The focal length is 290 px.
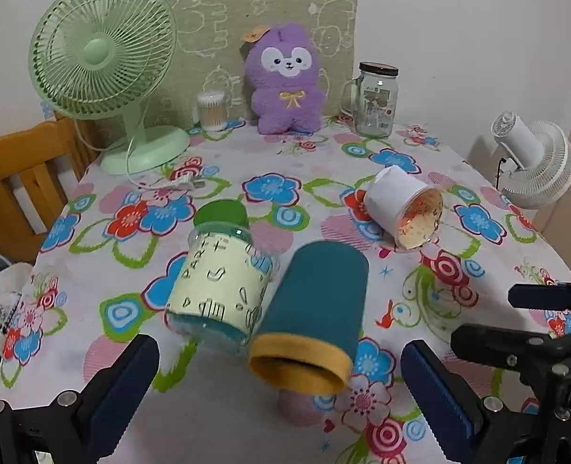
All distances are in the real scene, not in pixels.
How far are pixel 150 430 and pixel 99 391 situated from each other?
0.131m

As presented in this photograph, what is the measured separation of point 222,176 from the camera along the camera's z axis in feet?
1.311

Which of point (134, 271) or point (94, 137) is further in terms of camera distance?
point (94, 137)

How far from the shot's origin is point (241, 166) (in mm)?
423

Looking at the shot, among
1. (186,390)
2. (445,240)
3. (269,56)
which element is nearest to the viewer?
(186,390)

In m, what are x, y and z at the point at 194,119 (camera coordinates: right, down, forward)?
(-0.183, -0.234, 0.547)

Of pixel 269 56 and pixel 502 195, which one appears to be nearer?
pixel 502 195

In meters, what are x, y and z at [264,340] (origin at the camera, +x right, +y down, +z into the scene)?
(-0.012, 0.061, 0.157)

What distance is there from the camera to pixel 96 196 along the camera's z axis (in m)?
0.374

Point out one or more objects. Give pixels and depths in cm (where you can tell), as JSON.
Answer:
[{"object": "wooden chair", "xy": [5, 188]}, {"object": "green desk fan", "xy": [104, 65], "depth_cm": 27.3}, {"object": "purple plush toy", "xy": [286, 77], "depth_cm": 45.8}, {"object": "white fan", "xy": [535, 156]}, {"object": "glass jar", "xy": [375, 98]}, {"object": "white sleeve", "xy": [406, 207], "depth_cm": 25.3}]

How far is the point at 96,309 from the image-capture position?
0.225 meters

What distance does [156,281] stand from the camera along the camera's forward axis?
0.255 metres

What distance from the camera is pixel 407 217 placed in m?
0.320

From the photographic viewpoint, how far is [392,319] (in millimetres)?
225

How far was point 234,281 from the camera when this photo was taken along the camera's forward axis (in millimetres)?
183

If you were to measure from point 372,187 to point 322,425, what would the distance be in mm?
231

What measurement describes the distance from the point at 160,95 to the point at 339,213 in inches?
17.40

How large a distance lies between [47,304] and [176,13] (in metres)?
0.525
